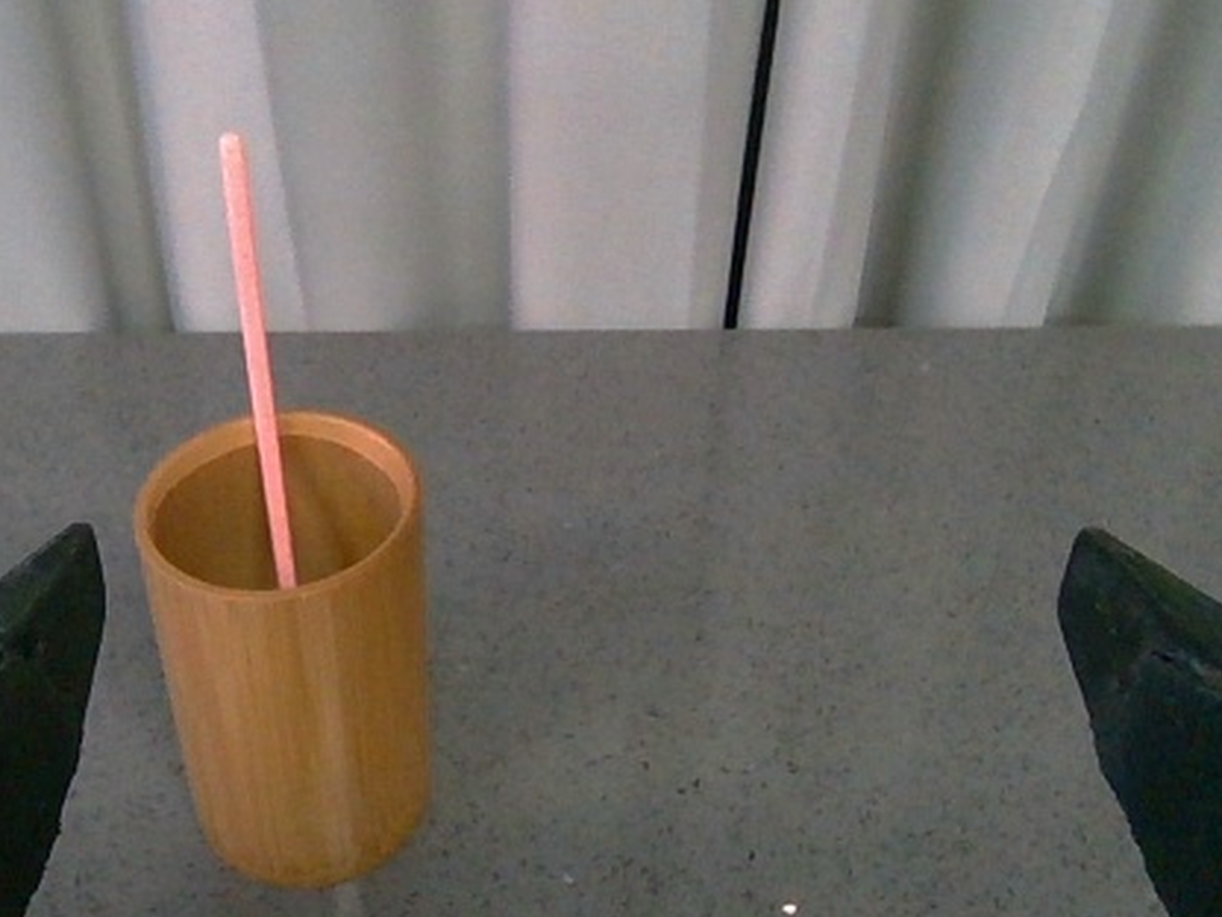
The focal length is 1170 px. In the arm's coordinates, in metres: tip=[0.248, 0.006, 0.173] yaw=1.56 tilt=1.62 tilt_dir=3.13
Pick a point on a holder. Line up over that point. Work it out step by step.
Holder: at (283, 651)
Going straight down, the gripper lands: below the image
Offset right in the image ≈ -0.061 m
Offset up in the image ≈ 0.153 m
Image right, in the arm's axes = (cos(yaw), sin(yaw)) = (cos(1.56), sin(1.56)) = (0.011, 1.000)
Image up, in the arm's axes = (-sin(yaw), cos(yaw)) = (-1.000, 0.011)
Move = offset right × image right + offset up × image up = -0.061 × (0.011, 1.000) + 0.153 × (-1.000, 0.011) = (-0.154, -0.059) m
Target = tip + move = (0.248, 0.006) + (-0.154, -0.059) = (0.094, -0.053) m
Length of the move = √((-0.154)² + (-0.059)²) = 0.165 m
Lined up to begin with (within 0.02 m)? 0.165 ≥ 0.02, so no
